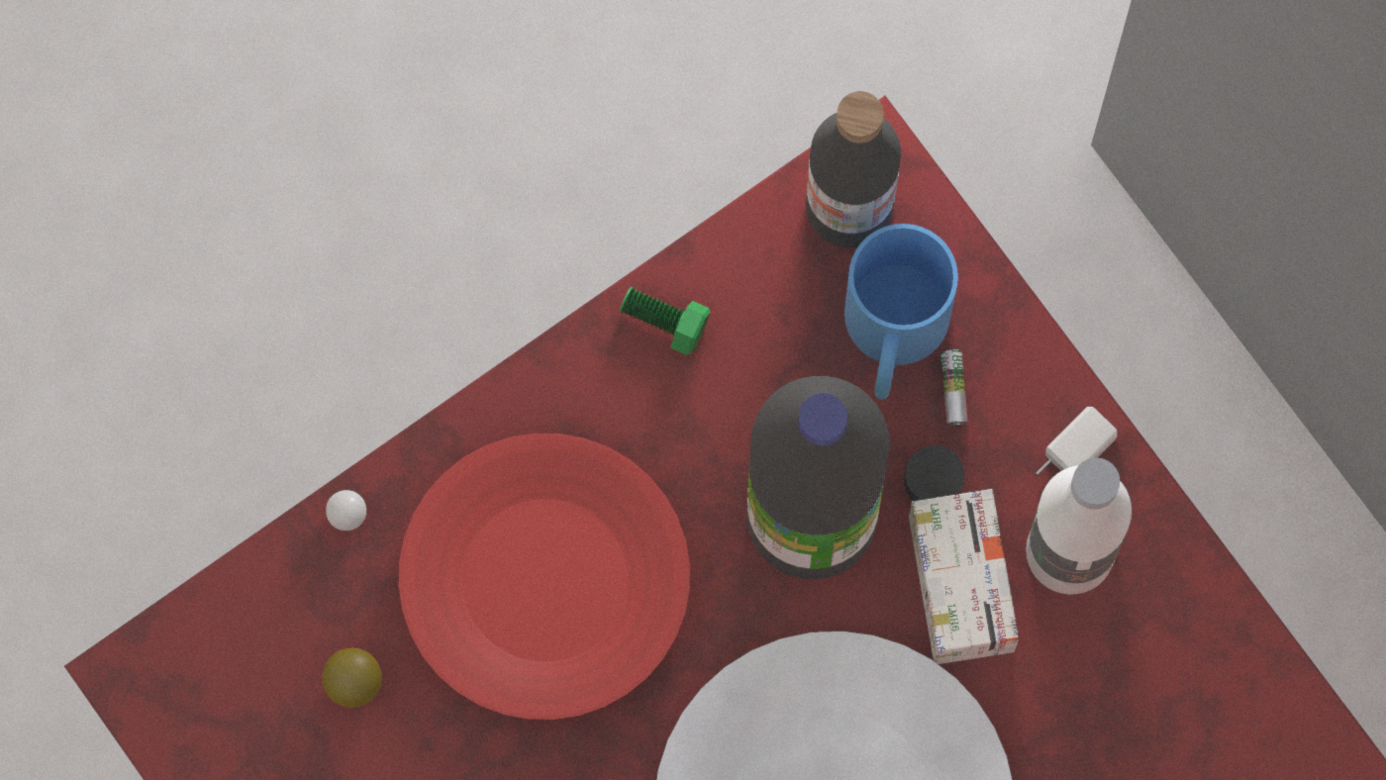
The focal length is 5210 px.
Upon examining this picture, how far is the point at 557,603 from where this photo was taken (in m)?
3.509

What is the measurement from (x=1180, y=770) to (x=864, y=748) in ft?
0.696

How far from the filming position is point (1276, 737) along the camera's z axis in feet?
11.458

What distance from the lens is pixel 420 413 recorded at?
13.913 ft

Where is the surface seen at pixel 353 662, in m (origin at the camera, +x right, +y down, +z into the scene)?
(-0.226, 0.181, 3.465)

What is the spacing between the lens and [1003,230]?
4.275 m

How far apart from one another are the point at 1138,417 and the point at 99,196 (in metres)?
0.870

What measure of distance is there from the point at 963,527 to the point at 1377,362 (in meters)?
0.566

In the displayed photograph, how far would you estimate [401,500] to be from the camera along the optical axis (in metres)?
3.528

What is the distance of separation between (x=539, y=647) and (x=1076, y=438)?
390 mm

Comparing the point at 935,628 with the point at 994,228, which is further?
the point at 994,228

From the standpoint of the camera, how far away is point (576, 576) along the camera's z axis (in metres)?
3.513

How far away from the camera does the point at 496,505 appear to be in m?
3.521

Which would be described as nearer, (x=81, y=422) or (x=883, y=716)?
(x=883, y=716)

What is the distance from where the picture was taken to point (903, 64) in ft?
14.127

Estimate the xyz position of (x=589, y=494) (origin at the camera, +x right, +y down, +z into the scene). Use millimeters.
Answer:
(-70, 71, 3521)
